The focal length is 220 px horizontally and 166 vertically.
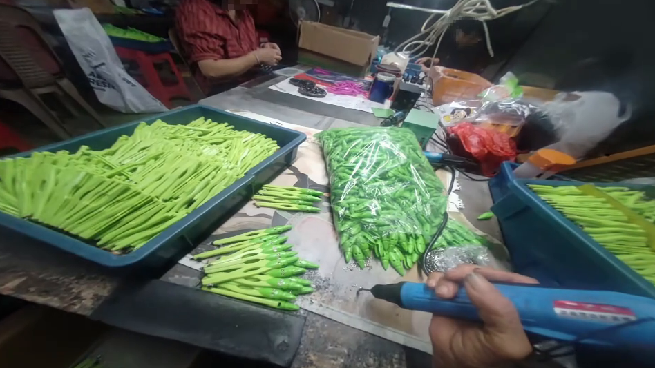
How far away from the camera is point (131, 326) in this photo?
0.20 metres

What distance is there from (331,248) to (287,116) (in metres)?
0.61

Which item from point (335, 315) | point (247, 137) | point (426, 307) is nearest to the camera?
point (426, 307)

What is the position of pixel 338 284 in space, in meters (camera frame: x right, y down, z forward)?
(0.014, 0.185, 0.282)

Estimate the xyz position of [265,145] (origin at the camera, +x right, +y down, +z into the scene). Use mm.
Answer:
(-133, -108, 480)

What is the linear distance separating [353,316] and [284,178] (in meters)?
0.35

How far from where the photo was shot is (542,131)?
721 mm

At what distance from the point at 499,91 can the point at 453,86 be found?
719 mm

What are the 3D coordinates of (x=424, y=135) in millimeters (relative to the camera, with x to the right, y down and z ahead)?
(271, -178, 635)

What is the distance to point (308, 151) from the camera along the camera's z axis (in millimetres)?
570

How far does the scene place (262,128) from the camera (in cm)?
52.8

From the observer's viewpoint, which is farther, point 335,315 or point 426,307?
point 335,315

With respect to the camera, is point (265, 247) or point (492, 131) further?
point (492, 131)

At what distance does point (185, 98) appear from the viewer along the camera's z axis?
2.14 meters

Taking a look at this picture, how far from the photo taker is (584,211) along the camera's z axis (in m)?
0.27

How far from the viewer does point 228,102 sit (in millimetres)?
771

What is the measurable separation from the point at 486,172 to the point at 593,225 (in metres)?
0.55

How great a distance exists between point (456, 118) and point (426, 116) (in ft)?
1.09

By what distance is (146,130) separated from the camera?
1.341 feet

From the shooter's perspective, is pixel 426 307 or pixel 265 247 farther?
pixel 265 247

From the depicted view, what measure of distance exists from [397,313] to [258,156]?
0.42 m

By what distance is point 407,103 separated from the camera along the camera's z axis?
0.97m

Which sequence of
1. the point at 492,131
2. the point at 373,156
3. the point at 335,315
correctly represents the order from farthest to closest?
the point at 492,131 → the point at 373,156 → the point at 335,315
